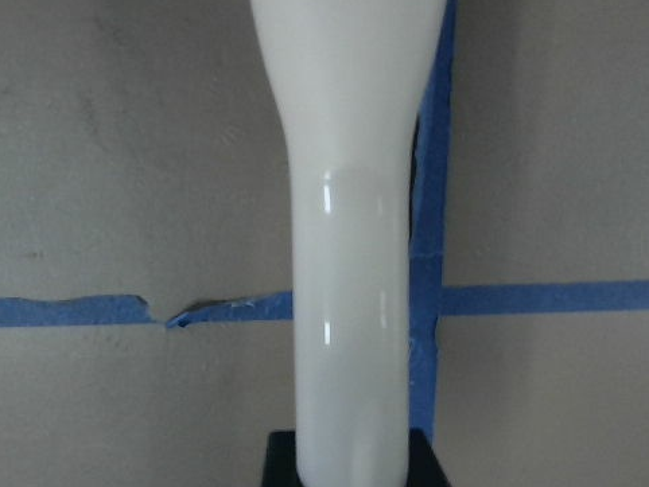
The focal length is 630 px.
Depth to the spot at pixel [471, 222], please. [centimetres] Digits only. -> 17.9
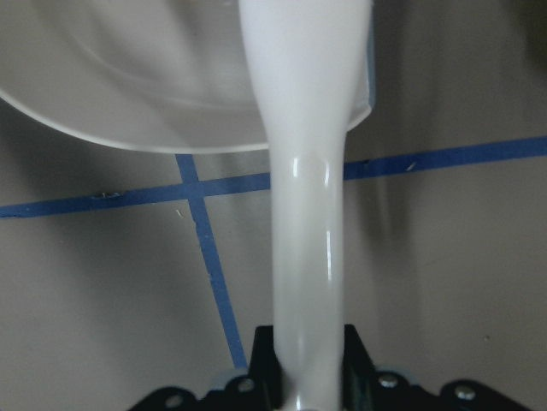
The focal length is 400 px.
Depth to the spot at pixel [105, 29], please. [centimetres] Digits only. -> 19.2
